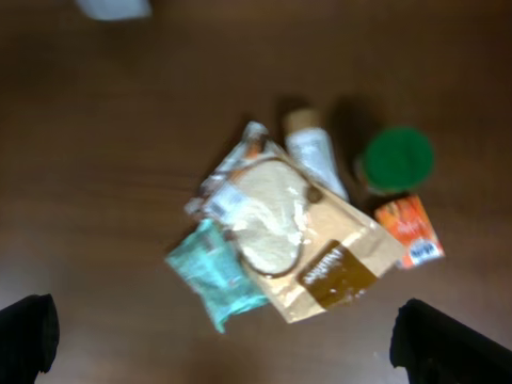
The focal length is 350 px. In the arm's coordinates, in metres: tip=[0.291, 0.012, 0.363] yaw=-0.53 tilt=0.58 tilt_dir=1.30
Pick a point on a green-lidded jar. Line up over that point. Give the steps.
Green-lidded jar: at (395, 164)
Going straight down, the gripper lands at: (267, 255)
Gap right in the image ≈ 0.138 m
Gap up in the image ≈ 0.099 m
Image right, in the arm's axes = (cos(yaw), sin(yaw)) = (cos(-0.53), sin(-0.53)) = (0.863, -0.506)
Image up, in the arm's axes = (-sin(yaw), cos(yaw)) = (0.506, 0.863)
Move = gap right × image right + gap up × image up = 0.138 × (0.863, -0.506) + 0.099 × (0.506, 0.863) = (0.169, 0.016) m
New position = tip + move = (0.291, 0.012) + (0.169, 0.016) = (0.460, 0.028) m
Length of the move = √(0.169² + 0.016²) = 0.170 m
Lined up before the move (within 0.02 m)? 0.170 ≥ 0.02, so no
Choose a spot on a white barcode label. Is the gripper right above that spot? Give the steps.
White barcode label: at (228, 201)
Going straight down, the gripper lands at: (267, 255)
Gap right in the image ≈ -0.049 m
Gap up in the image ≈ 0.069 m
Image right, in the arm's axes = (cos(yaw), sin(yaw)) = (cos(-0.53), sin(-0.53)) = (0.863, -0.506)
Image up, in the arm's axes = (-sin(yaw), cos(yaw)) = (0.506, 0.863)
Move = gap right × image right + gap up × image up = -0.049 × (0.863, -0.506) + 0.069 × (0.506, 0.863) = (-0.007, 0.084) m
New position = tip + move = (0.291, 0.012) + (-0.007, 0.084) = (0.284, 0.096) m
Length of the move = √((-0.007)² + 0.084²) = 0.084 m
Lined up (within 0.02 m)? 0.084 ≥ 0.02, so no
